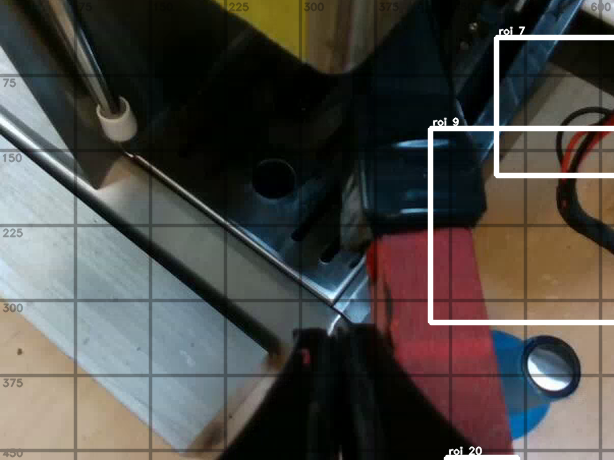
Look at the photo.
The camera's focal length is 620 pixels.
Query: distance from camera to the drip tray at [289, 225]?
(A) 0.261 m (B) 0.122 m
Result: A
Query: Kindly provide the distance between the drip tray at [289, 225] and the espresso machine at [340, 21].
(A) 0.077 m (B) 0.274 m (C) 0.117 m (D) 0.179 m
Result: D
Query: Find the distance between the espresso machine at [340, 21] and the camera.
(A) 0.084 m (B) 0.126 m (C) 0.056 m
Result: A
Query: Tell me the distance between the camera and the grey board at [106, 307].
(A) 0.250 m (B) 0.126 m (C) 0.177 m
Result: A
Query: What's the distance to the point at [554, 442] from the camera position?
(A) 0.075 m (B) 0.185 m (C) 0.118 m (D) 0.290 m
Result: D
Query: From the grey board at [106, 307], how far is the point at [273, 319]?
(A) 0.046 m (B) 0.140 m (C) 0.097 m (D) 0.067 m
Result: D
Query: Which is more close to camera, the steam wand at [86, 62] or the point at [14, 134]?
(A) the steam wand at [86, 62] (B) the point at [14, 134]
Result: A
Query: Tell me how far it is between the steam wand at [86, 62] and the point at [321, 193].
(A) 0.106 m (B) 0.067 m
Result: A
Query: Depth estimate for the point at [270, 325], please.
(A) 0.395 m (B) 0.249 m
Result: B
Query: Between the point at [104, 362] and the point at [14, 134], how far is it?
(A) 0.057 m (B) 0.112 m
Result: B
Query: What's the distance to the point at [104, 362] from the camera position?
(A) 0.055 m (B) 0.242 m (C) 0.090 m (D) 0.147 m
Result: B
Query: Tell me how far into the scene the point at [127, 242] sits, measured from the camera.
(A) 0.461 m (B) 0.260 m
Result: B
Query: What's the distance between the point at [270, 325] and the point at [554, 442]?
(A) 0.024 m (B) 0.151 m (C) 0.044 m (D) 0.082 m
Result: B
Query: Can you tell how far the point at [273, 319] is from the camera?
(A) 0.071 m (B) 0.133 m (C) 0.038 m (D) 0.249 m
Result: D
